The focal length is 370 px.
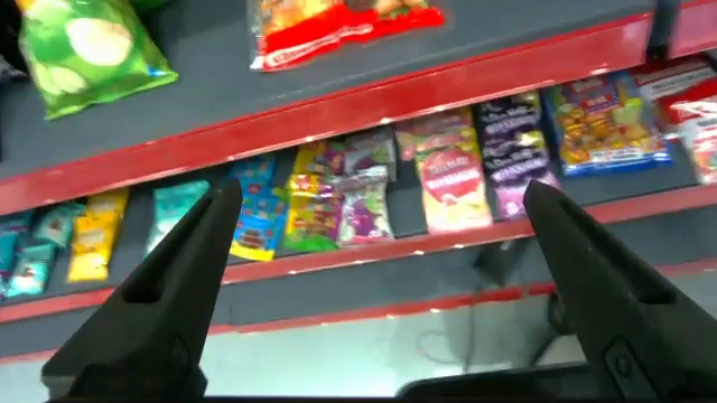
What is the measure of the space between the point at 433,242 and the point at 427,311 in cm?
42.6

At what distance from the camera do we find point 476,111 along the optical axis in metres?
0.741

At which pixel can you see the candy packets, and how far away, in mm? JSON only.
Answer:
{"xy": [449, 168], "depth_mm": 682}

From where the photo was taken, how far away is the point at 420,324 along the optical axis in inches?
41.40

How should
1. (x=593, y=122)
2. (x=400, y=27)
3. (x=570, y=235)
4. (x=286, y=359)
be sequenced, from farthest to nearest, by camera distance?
(x=286, y=359)
(x=593, y=122)
(x=400, y=27)
(x=570, y=235)

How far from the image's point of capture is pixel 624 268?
8.6 cm

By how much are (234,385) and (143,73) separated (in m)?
1.039

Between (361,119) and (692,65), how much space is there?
687 millimetres

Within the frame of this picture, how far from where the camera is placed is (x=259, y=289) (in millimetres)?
1140

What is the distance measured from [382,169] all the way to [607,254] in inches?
24.81

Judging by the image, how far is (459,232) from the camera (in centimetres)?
67.2

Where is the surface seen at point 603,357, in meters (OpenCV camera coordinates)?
(0.057, 0.035, 0.086)

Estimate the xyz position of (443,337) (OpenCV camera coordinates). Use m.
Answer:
(0.231, 0.357, 1.029)

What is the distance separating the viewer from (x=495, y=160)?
688 millimetres

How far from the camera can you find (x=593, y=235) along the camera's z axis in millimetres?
97

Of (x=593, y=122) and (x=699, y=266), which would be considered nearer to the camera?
(x=593, y=122)

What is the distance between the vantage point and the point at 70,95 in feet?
1.312

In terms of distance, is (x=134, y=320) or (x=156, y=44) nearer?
(x=134, y=320)
